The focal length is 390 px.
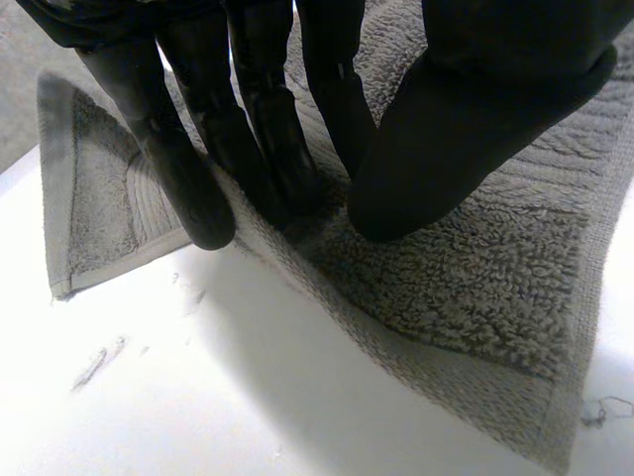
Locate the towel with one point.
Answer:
(466, 298)

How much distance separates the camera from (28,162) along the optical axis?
0.539m

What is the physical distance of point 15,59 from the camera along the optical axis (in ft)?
1.776

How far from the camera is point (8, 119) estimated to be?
555 millimetres

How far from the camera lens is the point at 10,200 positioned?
456mm

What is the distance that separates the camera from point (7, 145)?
0.563 m
